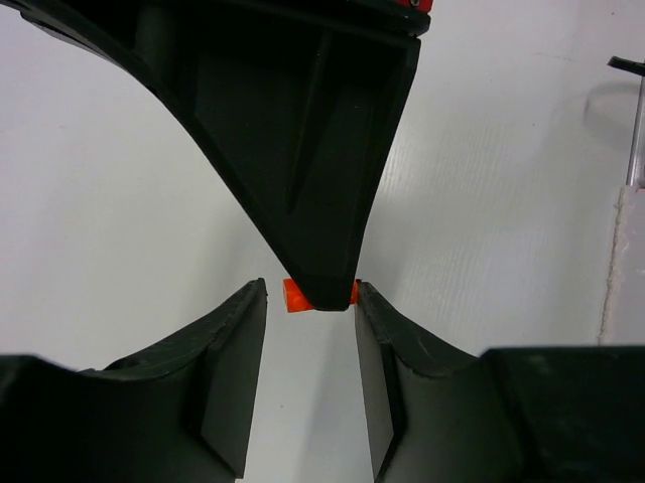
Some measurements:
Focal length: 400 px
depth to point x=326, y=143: 4 in
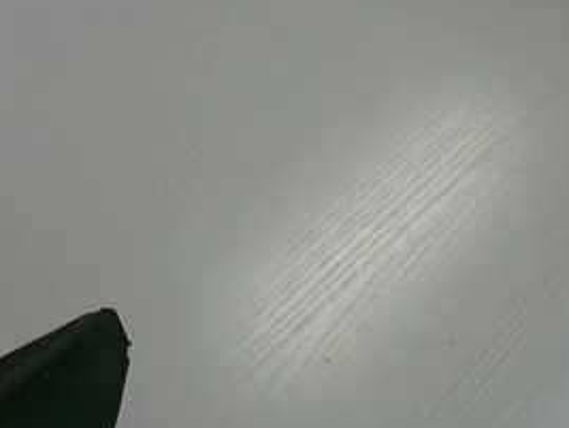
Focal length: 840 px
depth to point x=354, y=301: 18 in
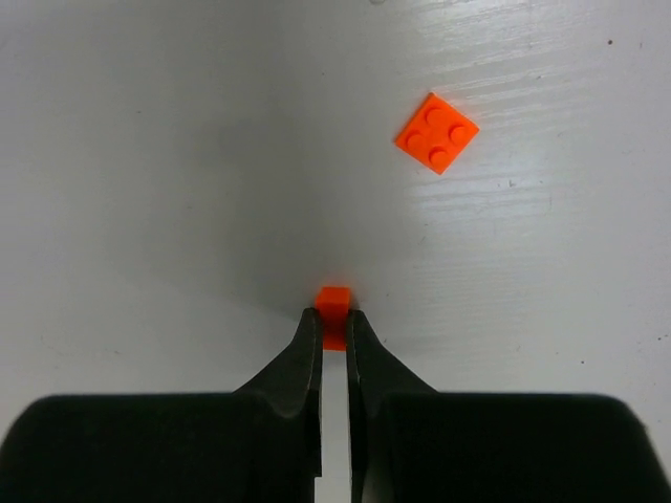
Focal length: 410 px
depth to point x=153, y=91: 4 in
